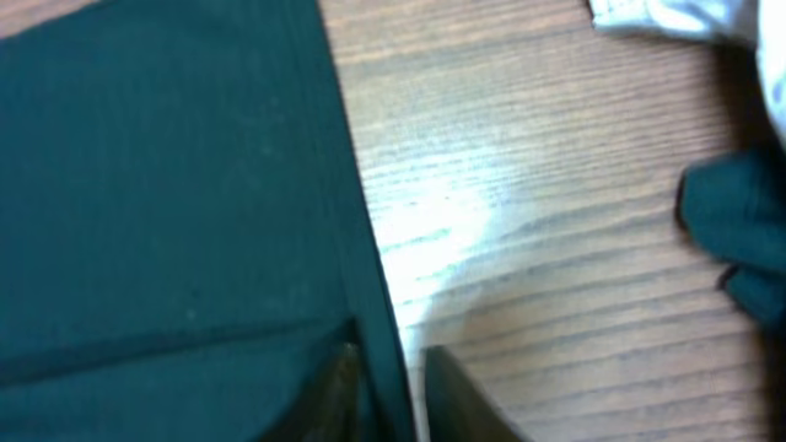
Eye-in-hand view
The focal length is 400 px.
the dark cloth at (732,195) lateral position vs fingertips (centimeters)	right: 13
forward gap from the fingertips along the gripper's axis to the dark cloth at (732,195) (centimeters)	7
